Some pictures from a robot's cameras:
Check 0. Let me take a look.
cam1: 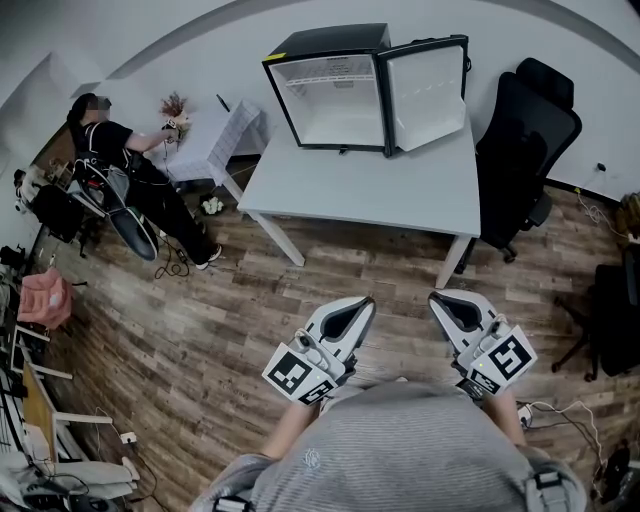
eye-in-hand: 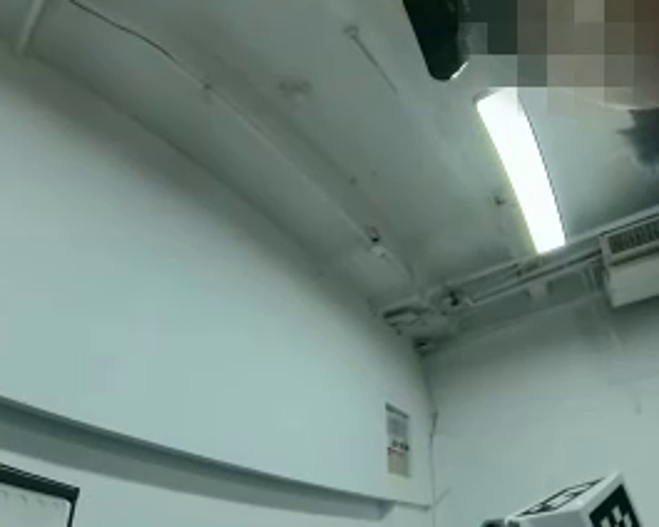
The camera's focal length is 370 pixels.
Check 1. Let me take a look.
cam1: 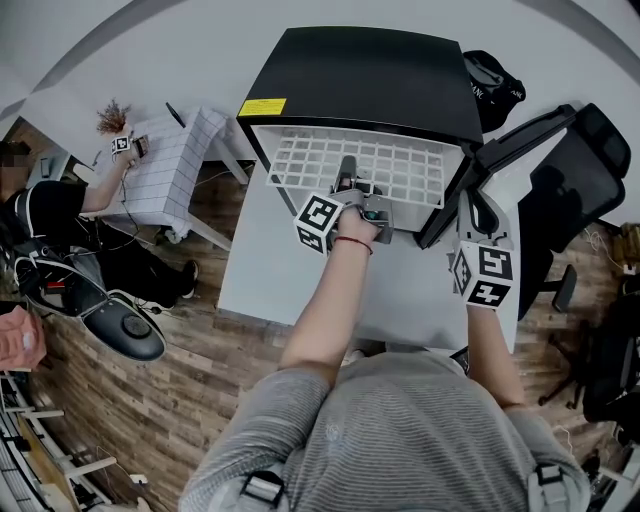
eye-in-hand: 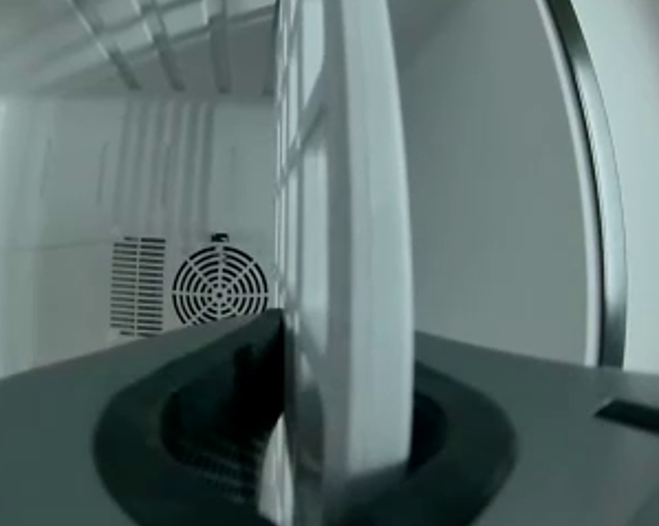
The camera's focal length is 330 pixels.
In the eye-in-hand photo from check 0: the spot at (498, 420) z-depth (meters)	3.01
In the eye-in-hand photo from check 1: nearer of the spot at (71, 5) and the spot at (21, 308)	spot at (71, 5)
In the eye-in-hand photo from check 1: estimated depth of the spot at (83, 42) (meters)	0.16
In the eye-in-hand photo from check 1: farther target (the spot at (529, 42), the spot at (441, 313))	spot at (441, 313)
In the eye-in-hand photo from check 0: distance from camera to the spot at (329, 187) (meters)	2.29
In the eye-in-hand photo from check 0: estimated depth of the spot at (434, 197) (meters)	2.69
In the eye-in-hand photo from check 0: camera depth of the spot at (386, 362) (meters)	3.05
